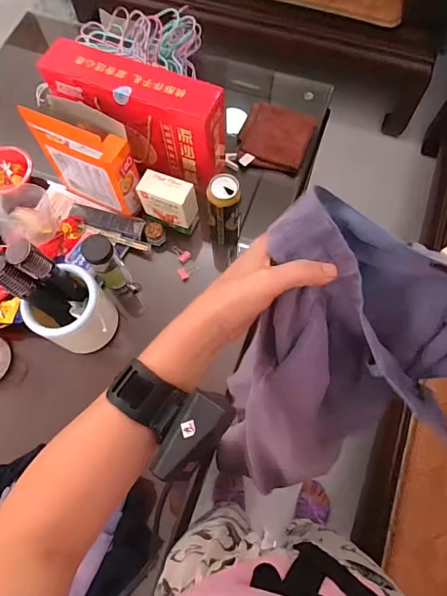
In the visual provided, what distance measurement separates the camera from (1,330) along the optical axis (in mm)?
786

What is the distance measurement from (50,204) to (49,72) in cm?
24.9

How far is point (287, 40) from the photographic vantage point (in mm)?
1614

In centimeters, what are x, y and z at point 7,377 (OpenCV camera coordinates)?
(-43.9, 16.1, 81.3)

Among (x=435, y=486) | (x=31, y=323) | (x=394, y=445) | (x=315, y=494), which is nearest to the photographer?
(x=31, y=323)

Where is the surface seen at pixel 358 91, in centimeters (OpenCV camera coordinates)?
(53.6, -81.7, 159.9)

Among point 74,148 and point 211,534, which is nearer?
point 211,534

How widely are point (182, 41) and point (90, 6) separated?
0.931m

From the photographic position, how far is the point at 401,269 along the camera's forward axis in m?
0.325

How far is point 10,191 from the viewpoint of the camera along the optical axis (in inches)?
34.23

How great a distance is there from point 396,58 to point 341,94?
0.790 feet

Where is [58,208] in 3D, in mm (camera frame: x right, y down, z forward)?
(-354, -192, 860)

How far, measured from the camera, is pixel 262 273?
283 millimetres

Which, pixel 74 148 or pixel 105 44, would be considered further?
pixel 105 44

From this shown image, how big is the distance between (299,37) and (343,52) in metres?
0.182

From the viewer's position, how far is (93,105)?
751mm

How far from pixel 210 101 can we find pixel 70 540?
2.183 feet

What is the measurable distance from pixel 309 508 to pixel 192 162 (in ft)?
3.207

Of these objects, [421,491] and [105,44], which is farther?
[105,44]

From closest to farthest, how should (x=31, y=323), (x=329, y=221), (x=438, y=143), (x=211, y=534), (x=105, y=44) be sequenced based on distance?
(x=329, y=221), (x=211, y=534), (x=31, y=323), (x=105, y=44), (x=438, y=143)

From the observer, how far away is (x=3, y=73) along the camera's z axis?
1070mm

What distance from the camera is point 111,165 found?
0.725 meters

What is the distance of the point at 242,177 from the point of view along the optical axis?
935 millimetres
